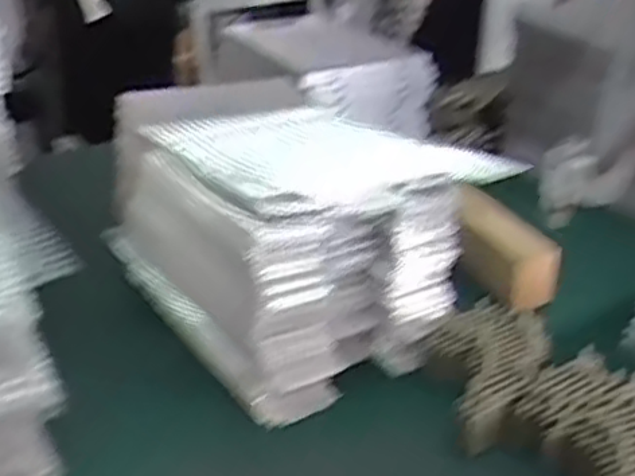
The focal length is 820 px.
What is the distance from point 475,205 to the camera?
86.3 centimetres

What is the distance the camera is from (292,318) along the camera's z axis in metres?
0.675

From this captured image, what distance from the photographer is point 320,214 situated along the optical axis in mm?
652

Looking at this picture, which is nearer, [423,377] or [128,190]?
[423,377]

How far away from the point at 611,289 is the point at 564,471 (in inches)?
21.81

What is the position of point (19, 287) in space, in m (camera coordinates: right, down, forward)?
(-0.212, 0.035, 0.594)

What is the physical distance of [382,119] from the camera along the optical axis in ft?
3.952

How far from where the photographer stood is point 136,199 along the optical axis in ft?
2.887

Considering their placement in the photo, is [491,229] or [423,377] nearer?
[423,377]

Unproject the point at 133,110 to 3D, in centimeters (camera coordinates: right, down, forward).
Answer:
(-18.9, -13.1, 85.7)

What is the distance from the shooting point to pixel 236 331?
2.355 ft

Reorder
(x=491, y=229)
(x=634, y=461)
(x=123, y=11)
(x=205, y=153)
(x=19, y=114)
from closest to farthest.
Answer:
(x=634, y=461) → (x=205, y=153) → (x=491, y=229) → (x=123, y=11) → (x=19, y=114)

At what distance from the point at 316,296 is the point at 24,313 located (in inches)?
8.93

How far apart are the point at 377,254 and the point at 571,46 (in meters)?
0.488

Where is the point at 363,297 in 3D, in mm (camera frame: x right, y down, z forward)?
(41, 53, 727)

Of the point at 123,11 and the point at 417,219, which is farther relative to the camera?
the point at 123,11

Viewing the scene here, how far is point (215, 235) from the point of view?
0.702 m

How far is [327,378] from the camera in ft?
2.305

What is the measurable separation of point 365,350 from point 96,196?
0.990m

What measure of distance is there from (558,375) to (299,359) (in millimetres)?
213

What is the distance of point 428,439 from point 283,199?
9.68 inches

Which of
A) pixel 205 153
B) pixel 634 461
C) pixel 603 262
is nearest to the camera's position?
pixel 634 461

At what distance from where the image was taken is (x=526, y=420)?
63.6cm
